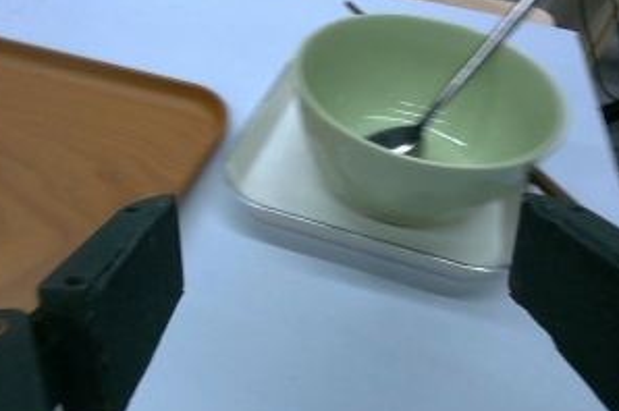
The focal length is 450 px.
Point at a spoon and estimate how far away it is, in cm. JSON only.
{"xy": [399, 140], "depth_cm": 22.2}
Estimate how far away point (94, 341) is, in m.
0.063
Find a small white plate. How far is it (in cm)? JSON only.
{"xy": [464, 248], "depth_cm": 21.6}
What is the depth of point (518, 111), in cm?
22.2
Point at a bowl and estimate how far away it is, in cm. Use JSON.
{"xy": [379, 61], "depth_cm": 24.6}
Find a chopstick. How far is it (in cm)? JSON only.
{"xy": [541, 179], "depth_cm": 22.6}
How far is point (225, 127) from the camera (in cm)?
24.8
